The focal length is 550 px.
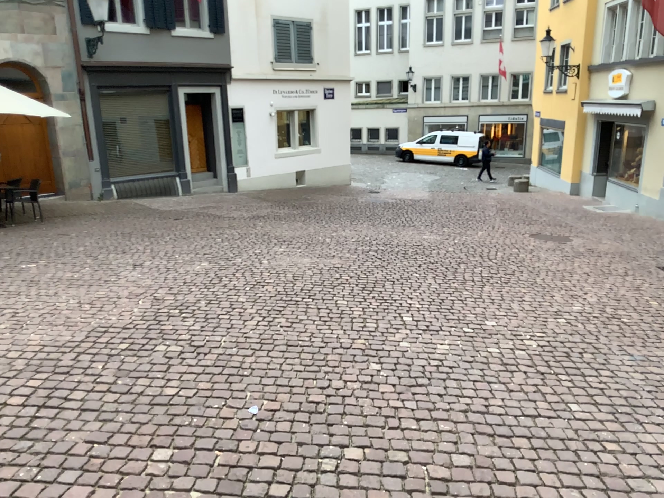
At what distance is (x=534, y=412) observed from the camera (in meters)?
3.26

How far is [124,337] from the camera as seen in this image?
4.20 m

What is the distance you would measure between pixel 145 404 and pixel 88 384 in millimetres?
482

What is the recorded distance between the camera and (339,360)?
3.94m

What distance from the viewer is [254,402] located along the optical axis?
3.24 metres

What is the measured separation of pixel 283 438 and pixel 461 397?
4.03 feet

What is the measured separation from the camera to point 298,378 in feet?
11.8

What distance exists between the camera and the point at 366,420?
121 inches

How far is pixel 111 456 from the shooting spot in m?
2.61

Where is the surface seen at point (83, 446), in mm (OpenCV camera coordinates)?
(-1192, 964, 2688)

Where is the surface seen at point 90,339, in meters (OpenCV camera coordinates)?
(-1.77, 0.68, 4.12)

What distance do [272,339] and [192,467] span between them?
5.80 ft

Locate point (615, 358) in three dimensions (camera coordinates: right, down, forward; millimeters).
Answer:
(2260, 852, 4301)

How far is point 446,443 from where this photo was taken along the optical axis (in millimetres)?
2881

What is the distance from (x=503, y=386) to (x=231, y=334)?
6.83ft

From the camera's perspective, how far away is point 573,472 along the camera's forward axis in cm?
266
